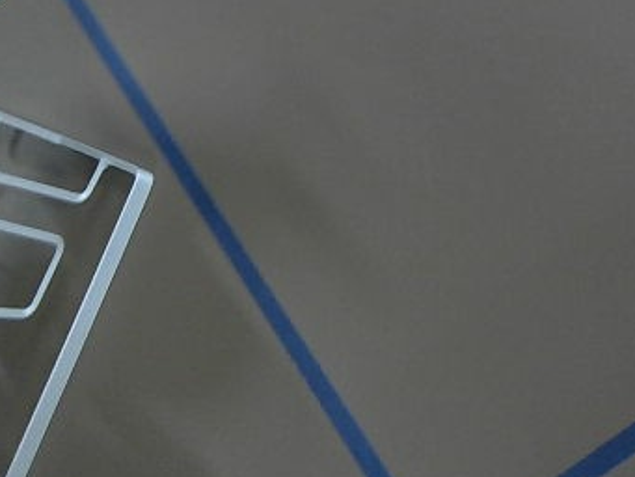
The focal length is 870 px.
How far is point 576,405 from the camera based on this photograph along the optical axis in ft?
1.25

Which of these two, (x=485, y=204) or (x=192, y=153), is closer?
(x=485, y=204)

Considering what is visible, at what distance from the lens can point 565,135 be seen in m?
0.40

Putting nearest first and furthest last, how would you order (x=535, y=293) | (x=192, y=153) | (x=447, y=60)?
(x=535, y=293), (x=447, y=60), (x=192, y=153)

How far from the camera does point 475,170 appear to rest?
0.41 meters

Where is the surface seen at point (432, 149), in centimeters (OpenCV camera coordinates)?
(5.6, -4.3, 41.4)

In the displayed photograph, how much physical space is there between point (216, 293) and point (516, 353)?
14.7 centimetres

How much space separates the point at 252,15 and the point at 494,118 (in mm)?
139

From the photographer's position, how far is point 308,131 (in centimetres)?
43.2

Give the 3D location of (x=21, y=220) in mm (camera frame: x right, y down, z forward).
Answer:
(-154, -10, 465)

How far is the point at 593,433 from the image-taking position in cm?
37.7

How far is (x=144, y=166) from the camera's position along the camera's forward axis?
0.45 m

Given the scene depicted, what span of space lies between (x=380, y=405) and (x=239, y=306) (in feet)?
0.28

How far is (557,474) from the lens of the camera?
0.38m

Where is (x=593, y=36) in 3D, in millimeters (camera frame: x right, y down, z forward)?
(132, -97, 401)

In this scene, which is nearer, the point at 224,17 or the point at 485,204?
the point at 485,204

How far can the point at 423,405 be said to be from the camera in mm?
398

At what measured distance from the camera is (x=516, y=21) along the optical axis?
1.353 feet

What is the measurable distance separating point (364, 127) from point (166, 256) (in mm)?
118

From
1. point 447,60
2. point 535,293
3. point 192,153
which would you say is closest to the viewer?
point 535,293

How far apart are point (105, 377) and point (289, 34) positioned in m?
0.20

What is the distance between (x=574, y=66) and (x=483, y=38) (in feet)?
0.15

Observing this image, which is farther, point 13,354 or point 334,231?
point 13,354
